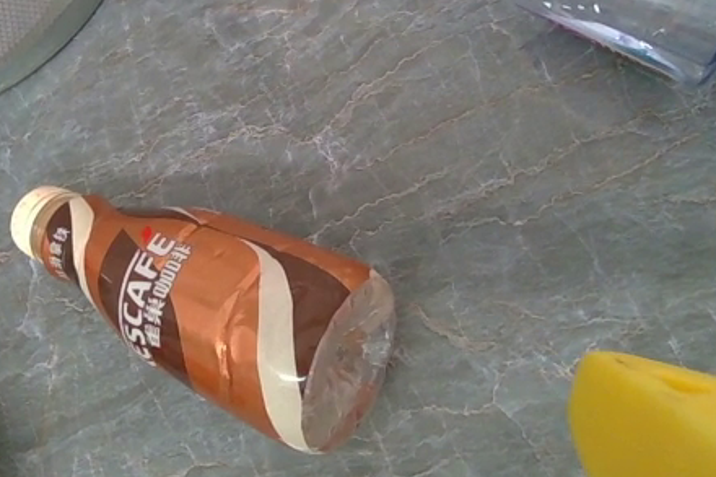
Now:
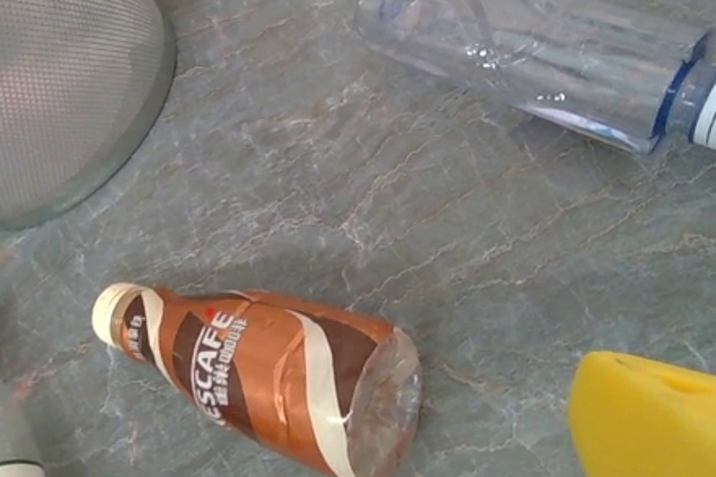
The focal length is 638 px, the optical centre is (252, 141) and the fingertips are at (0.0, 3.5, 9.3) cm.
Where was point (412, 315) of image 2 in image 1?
[387, 250]
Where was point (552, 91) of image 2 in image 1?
[586, 0]
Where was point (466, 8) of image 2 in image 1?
out of view
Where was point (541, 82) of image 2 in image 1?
out of view
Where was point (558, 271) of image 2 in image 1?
[567, 213]
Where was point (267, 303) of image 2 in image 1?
[217, 228]
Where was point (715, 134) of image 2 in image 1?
out of view
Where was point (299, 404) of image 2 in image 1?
[246, 356]
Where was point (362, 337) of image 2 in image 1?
[331, 282]
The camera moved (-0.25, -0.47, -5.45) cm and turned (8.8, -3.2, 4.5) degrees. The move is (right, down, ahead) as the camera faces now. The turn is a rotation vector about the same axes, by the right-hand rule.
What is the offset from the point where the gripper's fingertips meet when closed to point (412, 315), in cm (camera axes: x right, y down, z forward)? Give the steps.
Match in image 1: (387, 250)
Lens distortion: small
Corrected for the turn = (387, 250) rotated by (-8.8, 3.2, -4.5) degrees = (443, 343)
Parallax in x = 443 - 412 = 31 px
Pixels from centre = 443 - 252 = 191 px
Depth = (focal length · move right - pixels from centre · move ahead) / parallax = (638 · (-0.25) - 191 · (-5.45)) / 31 = (-159.5 - (-1040.95)) / 31 = 881.45 / 31 = 28.4 cm
Right of the camera = (x - centre x) · depth / focal length = (412 - 252) · 28.4 / 638 = 7.1 cm
Down from the camera = (y - centre y) · depth / focal length = (315 - 141) · 28.4 / 638 = 7.7 cm
Offset = (right, down, depth) - fingertips = (7.1, 7.7, 28.4) - (0.0, 3.5, 9.3) = (7.1, 4.2, 19.1) cm
Between the fingers? no
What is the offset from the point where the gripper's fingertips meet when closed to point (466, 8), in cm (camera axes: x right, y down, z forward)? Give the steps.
Match in image 1: out of view, so can't triangulate
Depth ≈ 29.5 cm
Right of the camera = (x - centre x) · depth / focal length = (466 - 252) · 29.5 / 638 = 9.9 cm
Down from the camera = (y - centre y) · depth / focal length = (8 - 141) · 29.5 / 638 = -6.1 cm
Offset = (right, down, depth) - fingertips = (9.9, -6.1, 29.5) - (0.0, 3.5, 9.3) = (9.9, -9.6, 20.2) cm
Between the fingers? no
